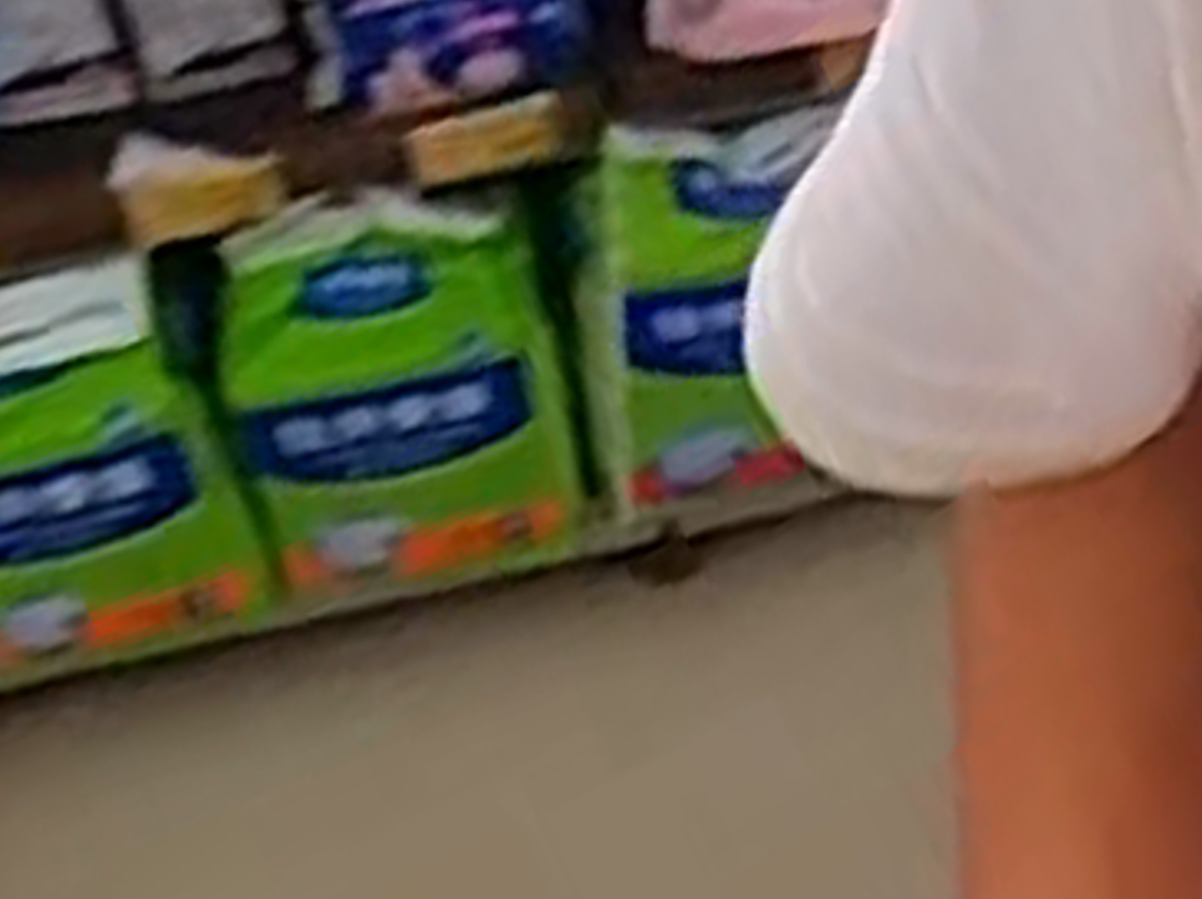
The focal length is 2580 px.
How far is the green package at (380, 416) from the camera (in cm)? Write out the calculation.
Endpoints: (402, 191), (402, 582)
True size ≈ 24.5 cm
Size in pixels = 582 − 191 = 391 px
Distance from the camera = focal length × true size ÷ size in pixels = 2580 × 24.5 ÷ 391 = 161.7 cm
